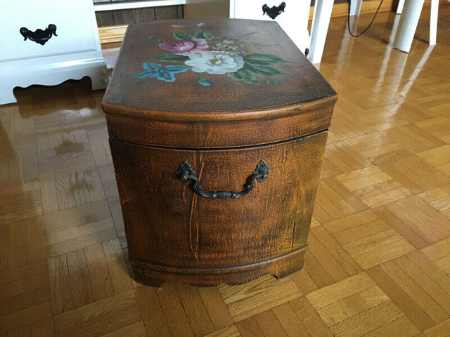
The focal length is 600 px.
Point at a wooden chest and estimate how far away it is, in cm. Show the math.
Pixel: (216, 149)
Endpoints: (212, 19), (219, 282)
Size in pixels = √((219 − 212)² + (282 − 19)²) = 263 px
Real size ≈ 49.8 cm
Depth = focal length × real size / size in pixels = 600 × 49.8 / 263 = 113.6 cm
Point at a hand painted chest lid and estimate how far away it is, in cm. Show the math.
Pixel: (210, 69)
Endpoints: (113, 71), (318, 71)
Size in pixels = 318 − 113 = 205 px
Real size ≈ 39.8 cm
Depth = focal length × real size / size in pixels = 600 × 39.8 / 205 = 116.5 cm
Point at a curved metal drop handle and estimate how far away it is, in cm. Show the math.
Pixel: (222, 194)
Endpoints: (182, 181), (265, 179)
Size in pixels = √((265 − 182)² + (181 − 179)²) = 83 px
Real size ≈ 15.0 cm
Depth = focal length × real size / size in pixels = 600 × 15.0 / 83 = 108.4 cm
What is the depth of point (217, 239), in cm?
117.3
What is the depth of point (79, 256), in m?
1.37
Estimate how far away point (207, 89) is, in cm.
109.1
